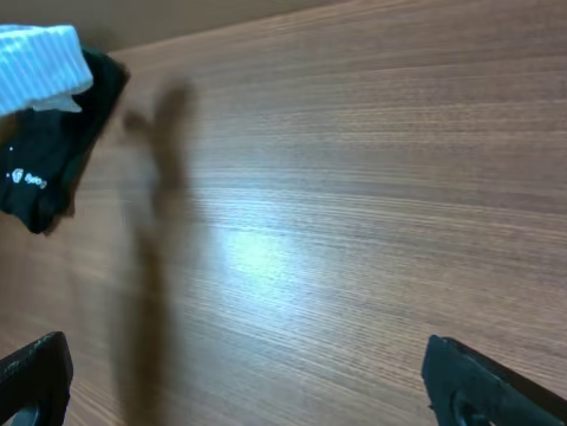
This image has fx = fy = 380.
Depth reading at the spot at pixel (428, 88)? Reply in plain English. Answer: About 36.6 cm from the camera.
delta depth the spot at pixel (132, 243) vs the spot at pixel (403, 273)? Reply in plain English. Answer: Around 15.9 cm, I think.
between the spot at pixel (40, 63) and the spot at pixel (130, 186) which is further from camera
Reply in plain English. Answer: The spot at pixel (130, 186).
